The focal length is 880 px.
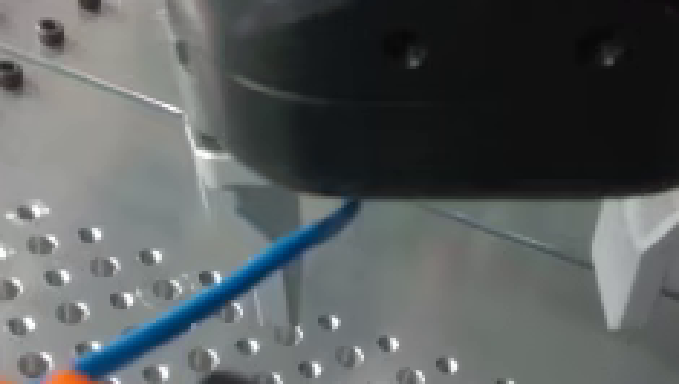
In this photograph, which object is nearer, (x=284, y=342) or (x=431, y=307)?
(x=284, y=342)

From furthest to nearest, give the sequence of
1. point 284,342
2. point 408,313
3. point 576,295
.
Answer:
1. point 576,295
2. point 408,313
3. point 284,342

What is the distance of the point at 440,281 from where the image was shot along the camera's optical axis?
0.303m

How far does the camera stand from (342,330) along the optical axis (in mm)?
279

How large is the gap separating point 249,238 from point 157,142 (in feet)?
0.176

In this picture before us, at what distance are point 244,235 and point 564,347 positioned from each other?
116 millimetres

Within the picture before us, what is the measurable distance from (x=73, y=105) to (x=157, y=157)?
38 mm

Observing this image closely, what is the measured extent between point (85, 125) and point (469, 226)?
143 mm

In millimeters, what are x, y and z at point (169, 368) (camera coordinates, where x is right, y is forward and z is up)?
(-49, 254, -51)

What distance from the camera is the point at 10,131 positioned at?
1.018 ft

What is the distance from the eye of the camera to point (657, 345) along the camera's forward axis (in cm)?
30.2

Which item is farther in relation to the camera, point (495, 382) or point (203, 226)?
point (203, 226)

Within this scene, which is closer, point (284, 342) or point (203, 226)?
point (284, 342)

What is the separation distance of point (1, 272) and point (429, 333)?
133 mm

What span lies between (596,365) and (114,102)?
0.197 m

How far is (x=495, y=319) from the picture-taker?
0.970 ft

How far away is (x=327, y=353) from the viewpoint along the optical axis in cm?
27.0

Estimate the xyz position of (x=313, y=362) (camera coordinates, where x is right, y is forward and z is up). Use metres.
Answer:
(-0.008, 0.267, -0.052)

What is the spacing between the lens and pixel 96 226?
0.288 metres

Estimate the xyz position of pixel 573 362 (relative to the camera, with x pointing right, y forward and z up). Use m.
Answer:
(0.079, 0.288, -0.057)

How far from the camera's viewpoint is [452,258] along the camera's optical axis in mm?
312

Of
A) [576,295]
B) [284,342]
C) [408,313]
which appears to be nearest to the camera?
[284,342]

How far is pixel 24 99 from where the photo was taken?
0.323 metres
